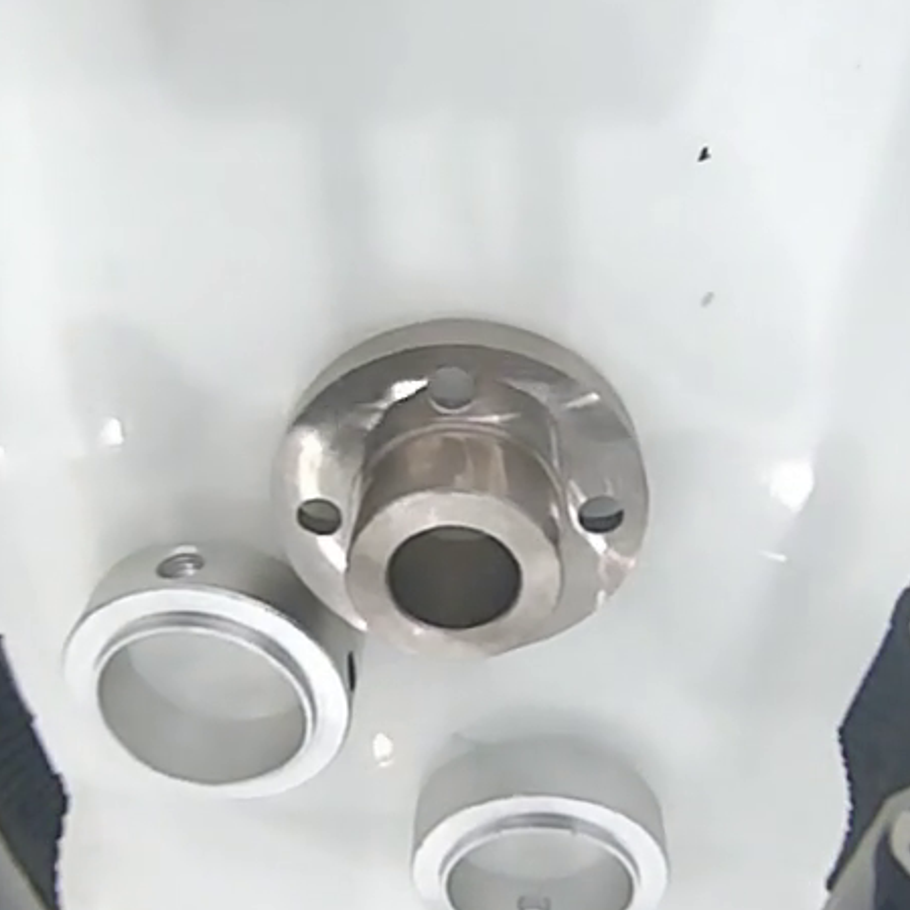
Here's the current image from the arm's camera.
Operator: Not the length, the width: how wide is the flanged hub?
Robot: about 2.1 inches
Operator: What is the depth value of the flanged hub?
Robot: about 4.9 inches
